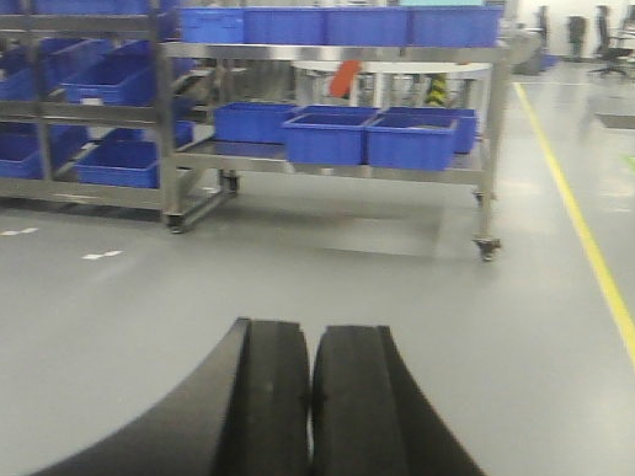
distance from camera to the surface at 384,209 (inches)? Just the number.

122.5

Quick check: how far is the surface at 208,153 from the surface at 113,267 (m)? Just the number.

0.649

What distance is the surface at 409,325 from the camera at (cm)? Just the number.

205.0

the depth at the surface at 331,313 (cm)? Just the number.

211.2

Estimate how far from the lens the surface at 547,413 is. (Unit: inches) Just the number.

64.3

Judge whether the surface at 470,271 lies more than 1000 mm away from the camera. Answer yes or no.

yes

